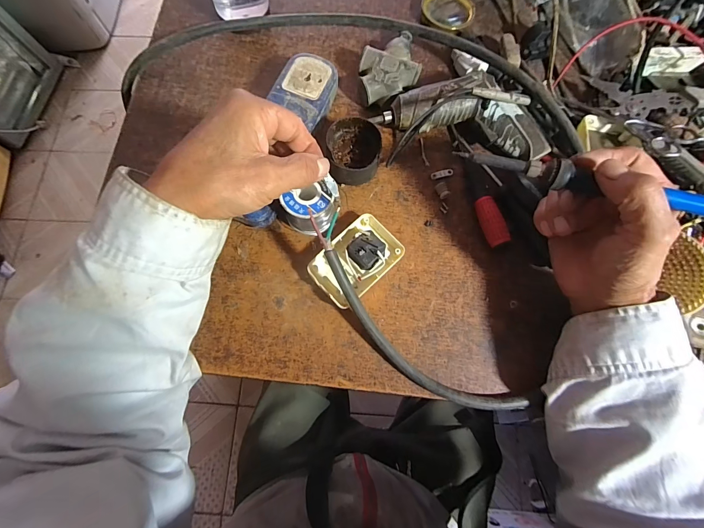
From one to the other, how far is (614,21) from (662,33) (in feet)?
0.171

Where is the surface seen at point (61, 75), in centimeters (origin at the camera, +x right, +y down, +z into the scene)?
(-119.9, -77.7, 132.0)

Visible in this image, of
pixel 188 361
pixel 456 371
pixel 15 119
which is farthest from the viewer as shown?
pixel 15 119

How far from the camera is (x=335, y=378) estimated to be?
1.010 ft

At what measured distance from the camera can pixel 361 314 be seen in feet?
0.989

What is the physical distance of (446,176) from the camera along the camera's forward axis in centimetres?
36.0

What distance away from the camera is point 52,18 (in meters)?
1.183

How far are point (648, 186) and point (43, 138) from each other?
176.6cm

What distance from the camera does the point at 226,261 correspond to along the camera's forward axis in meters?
0.331

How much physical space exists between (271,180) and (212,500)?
114.2cm

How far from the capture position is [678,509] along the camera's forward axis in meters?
0.239

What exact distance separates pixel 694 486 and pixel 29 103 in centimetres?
200.0

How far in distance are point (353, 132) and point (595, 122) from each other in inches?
10.65

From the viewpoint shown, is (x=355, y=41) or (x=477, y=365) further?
(x=355, y=41)

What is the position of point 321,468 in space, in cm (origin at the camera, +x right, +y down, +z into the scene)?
(-4.6, 30.4, 47.7)

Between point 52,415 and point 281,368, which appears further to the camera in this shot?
point 281,368

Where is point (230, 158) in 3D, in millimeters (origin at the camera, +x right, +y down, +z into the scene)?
(-78, -68, 206)

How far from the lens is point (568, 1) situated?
41.1cm

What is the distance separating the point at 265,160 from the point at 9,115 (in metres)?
1.628

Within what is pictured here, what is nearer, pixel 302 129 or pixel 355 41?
pixel 302 129

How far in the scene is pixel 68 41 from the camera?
1263 mm

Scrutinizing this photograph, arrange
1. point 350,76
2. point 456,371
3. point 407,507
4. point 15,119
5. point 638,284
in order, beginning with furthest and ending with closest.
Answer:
1. point 15,119
2. point 407,507
3. point 350,76
4. point 456,371
5. point 638,284

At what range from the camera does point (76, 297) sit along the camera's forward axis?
0.649ft
